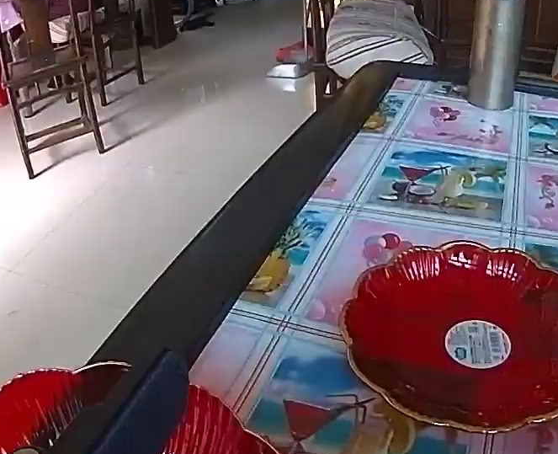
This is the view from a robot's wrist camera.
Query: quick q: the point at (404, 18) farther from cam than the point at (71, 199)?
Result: Nope.
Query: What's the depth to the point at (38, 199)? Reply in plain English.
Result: Relative to the camera, the point at (38, 199) sits at a depth of 212 cm.
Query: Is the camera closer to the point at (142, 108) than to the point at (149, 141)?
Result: Nope.
